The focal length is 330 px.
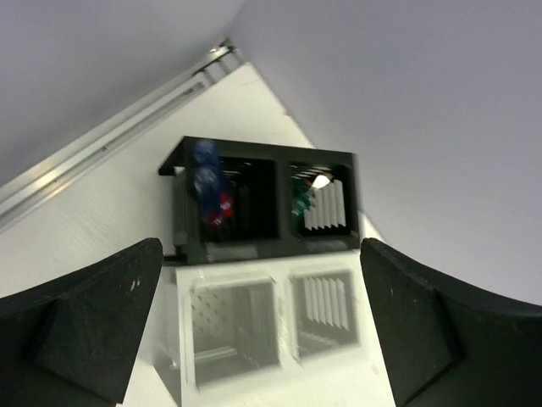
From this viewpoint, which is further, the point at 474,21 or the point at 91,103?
the point at 91,103

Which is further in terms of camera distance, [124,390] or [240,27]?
[240,27]

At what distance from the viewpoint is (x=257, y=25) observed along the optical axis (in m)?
0.420

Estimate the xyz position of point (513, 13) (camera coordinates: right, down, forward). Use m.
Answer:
(0.190, -0.153, 0.259)

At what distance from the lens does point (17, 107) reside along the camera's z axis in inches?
9.55

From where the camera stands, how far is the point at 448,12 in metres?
0.285

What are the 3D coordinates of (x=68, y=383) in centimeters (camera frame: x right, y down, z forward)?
(-5.2, 4.5, 8.3)

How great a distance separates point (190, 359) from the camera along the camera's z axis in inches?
9.88

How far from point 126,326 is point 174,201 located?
24.6 cm

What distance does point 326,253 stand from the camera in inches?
13.05

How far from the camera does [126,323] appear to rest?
0.115 m

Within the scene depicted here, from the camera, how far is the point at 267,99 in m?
0.477

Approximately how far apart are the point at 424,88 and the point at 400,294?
307 mm

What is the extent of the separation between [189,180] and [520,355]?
0.242m

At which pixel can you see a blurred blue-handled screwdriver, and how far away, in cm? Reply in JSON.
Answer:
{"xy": [204, 170], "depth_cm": 26.0}

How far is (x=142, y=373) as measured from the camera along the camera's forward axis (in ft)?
1.149

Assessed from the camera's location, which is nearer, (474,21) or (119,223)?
(474,21)

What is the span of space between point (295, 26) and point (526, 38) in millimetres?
230
